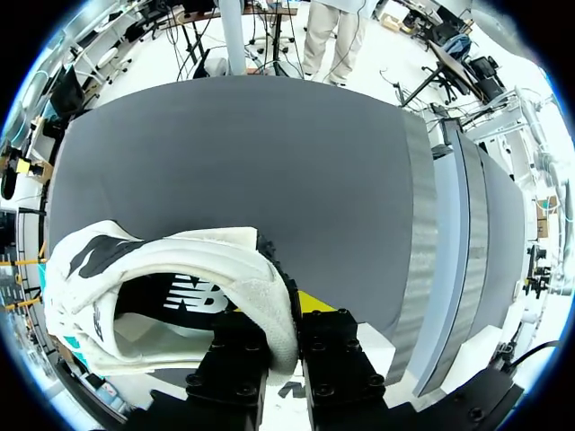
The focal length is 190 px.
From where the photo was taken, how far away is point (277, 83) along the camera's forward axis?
44.2cm

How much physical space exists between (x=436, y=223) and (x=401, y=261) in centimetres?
19.0

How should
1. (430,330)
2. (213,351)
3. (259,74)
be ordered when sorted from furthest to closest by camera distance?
(259,74) > (430,330) > (213,351)

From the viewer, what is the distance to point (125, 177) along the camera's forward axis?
389 mm

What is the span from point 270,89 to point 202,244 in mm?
516

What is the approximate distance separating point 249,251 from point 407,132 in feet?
2.069

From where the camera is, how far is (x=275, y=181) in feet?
1.390

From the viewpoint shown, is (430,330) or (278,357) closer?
(278,357)

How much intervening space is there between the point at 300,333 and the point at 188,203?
41.1 cm

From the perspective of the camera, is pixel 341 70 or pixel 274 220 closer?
pixel 274 220

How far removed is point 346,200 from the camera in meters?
0.435

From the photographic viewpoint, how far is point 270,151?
1.403 feet

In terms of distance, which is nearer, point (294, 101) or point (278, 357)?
point (278, 357)

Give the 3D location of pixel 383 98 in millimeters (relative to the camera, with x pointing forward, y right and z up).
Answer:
(1346, 917, 1153)

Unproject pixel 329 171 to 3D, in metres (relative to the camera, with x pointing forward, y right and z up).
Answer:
(0.436, 0.103, 0.118)

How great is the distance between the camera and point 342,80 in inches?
47.22

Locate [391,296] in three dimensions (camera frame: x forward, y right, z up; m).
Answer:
(0.428, 0.285, -0.207)

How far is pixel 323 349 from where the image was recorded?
0.067 metres

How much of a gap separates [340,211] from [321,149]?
159 millimetres

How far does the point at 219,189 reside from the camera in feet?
1.350

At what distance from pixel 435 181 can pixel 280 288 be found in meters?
0.639

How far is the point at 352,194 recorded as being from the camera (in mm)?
437

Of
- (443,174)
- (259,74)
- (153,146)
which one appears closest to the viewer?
(153,146)
